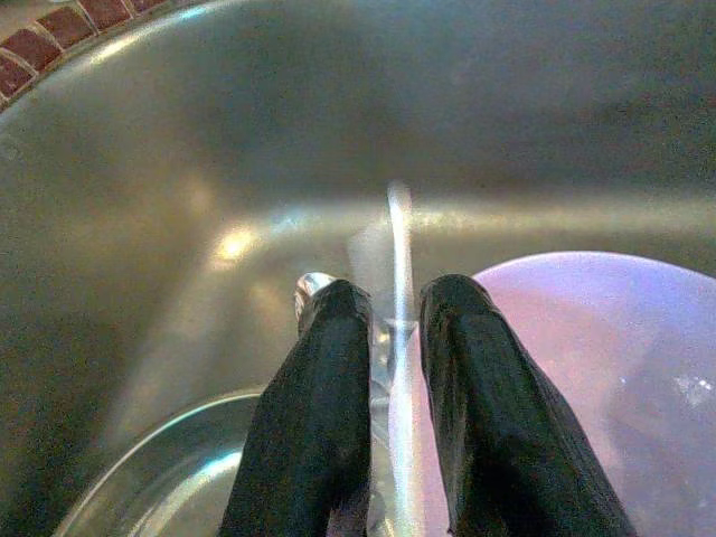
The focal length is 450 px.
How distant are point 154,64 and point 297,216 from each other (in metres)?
0.106

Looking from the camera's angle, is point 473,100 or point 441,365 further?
point 473,100

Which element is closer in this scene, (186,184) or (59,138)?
(59,138)

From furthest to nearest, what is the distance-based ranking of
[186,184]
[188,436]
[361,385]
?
[186,184] → [188,436] → [361,385]

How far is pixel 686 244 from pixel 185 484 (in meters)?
0.268

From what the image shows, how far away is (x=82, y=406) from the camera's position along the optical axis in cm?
21.2

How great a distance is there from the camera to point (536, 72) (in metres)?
0.194

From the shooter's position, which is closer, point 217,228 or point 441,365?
point 441,365

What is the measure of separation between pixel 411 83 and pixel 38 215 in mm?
177

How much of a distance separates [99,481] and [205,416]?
0.164ft

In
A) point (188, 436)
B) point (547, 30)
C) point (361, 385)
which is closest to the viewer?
point (361, 385)

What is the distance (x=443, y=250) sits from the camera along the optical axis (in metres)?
0.249

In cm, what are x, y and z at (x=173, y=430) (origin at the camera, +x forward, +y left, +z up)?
(20.3, 8.5, -7.6)

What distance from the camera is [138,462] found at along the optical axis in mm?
198

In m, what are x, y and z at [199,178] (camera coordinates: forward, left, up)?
(0.248, 0.089, 0.047)

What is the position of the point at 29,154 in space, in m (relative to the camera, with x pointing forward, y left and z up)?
(0.188, 0.140, 0.046)

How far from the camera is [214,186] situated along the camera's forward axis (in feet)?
0.831

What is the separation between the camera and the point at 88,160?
209 mm

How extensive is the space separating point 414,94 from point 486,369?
177 mm

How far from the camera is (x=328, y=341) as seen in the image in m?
0.071

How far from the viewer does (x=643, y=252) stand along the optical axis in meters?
0.227

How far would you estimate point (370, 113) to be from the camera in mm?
224

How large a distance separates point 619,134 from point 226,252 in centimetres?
21.5
